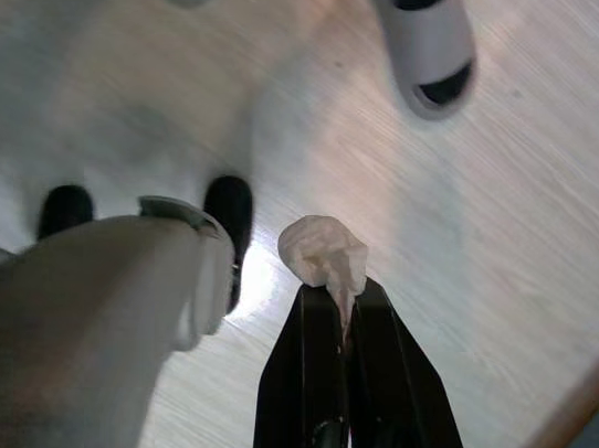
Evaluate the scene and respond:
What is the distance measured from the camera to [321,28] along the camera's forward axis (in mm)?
596

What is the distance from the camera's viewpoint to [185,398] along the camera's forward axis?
2.258ft

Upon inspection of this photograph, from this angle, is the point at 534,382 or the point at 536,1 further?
the point at 534,382

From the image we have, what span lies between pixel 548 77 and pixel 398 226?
0.989ft

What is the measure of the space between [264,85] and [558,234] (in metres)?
0.503

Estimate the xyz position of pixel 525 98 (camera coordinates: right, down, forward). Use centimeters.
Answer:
(32.6, -18.1, 64.2)

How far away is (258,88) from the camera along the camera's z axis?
23.73 inches

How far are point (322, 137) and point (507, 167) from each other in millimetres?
282

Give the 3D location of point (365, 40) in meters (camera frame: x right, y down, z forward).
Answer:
(0.090, -0.250, 0.606)

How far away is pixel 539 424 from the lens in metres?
0.794

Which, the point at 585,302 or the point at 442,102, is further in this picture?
the point at 585,302

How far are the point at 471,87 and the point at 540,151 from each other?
14.7 cm

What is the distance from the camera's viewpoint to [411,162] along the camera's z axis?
64.7cm

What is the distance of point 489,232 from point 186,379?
0.515 metres

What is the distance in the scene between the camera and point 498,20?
61.6 cm

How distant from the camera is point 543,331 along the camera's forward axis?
73.8 centimetres

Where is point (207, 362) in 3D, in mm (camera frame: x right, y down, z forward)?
(-139, 209, 671)

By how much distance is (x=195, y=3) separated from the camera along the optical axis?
1.880ft

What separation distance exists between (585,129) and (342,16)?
0.397m

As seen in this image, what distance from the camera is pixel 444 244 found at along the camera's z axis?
2.230ft

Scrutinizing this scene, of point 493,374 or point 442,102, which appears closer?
point 442,102
